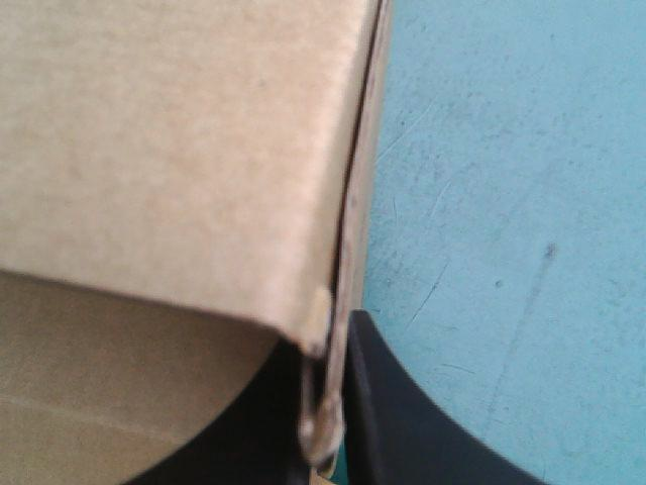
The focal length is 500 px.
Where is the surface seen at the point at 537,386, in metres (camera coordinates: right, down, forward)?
(0.122, 0.095, 0.286)

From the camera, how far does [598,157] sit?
316 millimetres

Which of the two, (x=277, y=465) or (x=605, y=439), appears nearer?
(x=277, y=465)

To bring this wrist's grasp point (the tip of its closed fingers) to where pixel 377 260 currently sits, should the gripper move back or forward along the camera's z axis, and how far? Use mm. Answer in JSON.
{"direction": "forward", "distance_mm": 181}

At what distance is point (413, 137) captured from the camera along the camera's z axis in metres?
0.321

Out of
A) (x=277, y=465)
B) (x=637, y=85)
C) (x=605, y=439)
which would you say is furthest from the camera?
(x=637, y=85)

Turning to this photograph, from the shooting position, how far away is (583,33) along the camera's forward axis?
0.337 meters

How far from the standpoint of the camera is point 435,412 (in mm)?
79

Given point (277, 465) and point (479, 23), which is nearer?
point (277, 465)

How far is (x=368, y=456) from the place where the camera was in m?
0.066

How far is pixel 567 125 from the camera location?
0.322 m

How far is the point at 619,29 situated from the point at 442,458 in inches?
14.33

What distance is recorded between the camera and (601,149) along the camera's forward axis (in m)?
0.318

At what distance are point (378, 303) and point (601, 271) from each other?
13.4cm

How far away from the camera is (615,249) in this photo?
30.3 centimetres

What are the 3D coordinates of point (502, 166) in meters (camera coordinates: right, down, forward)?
(0.114, -0.033, 0.316)

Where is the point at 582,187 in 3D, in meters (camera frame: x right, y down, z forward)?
(0.162, -0.020, 0.312)

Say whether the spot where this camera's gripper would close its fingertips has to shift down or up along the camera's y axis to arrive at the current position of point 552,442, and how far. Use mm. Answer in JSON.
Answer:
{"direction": "down", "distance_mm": 92}

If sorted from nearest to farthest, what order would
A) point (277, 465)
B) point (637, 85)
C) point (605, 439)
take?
1. point (277, 465)
2. point (605, 439)
3. point (637, 85)

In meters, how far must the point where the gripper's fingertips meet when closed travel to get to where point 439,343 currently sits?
0.187

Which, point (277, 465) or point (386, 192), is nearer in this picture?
point (277, 465)

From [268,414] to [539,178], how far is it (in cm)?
28.3

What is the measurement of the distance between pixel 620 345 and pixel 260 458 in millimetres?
292

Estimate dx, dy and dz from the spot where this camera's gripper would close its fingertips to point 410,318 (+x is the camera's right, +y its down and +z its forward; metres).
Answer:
(0.051, 0.027, 0.173)

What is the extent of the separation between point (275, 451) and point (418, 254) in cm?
24.6

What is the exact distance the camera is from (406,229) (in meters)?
0.308

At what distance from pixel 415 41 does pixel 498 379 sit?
0.721 feet
